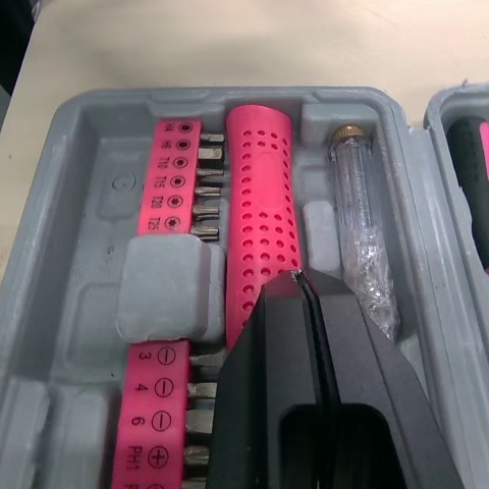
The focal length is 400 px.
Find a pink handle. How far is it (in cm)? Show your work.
Pixel: (264, 245)
Opposite edges: (229, 226), (296, 226)
Apparent span = 296 - 229 = 67 px
Real span ≈ 2.1 cm
Distance = focal length * real span / apparent span = 400 * 2.1 / 67 = 12.5 cm
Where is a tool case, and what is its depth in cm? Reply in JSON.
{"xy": [38, 427], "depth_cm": 9.9}
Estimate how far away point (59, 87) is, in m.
0.17
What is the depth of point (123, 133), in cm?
15.0
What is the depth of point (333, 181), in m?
0.14
